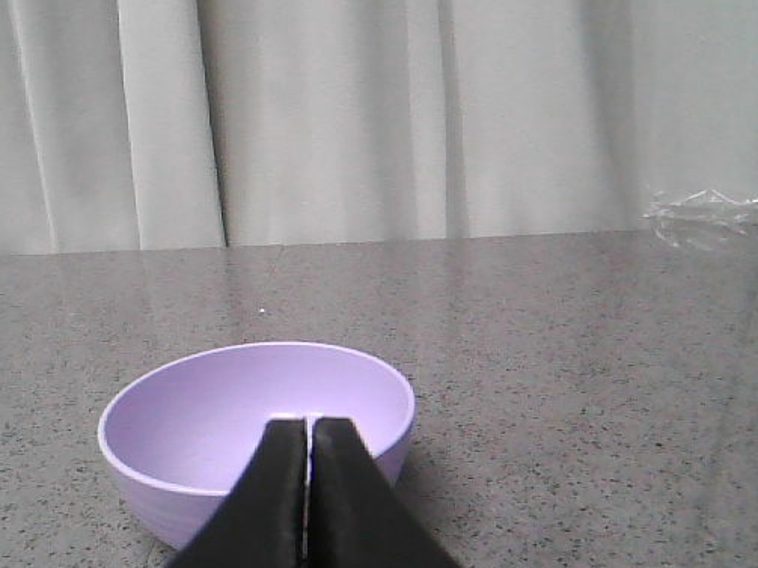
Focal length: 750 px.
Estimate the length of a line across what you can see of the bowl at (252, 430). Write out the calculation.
Real size ≈ 12.9 cm
Edges: (113, 473), (408, 383)
Apparent size = √((408 − 113)² + (473 − 383)²) = 308 px
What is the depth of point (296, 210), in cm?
79.3
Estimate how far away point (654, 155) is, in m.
0.76
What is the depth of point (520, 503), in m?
0.34
